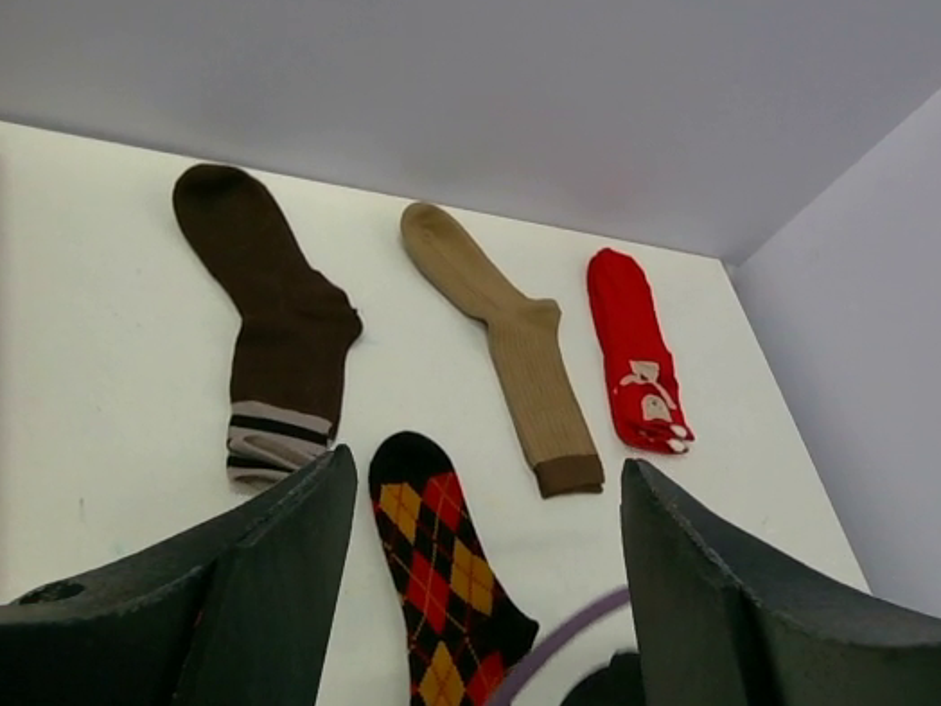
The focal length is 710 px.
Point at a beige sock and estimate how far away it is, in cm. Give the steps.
Pixel: (523, 324)
Edges: (446, 212), (599, 490)
Span in the image = √((599 − 446)² + (490 − 212)²) = 317 px
Physical span ≈ 30.4 cm
Depth = focal length × physical span / span in the image = 710 × 30.4 / 317 = 68.1 cm
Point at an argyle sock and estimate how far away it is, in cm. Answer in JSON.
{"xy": [467, 633], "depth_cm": 49.6}
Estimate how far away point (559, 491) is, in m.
0.607
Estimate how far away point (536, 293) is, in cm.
73.1
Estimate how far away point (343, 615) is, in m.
0.473
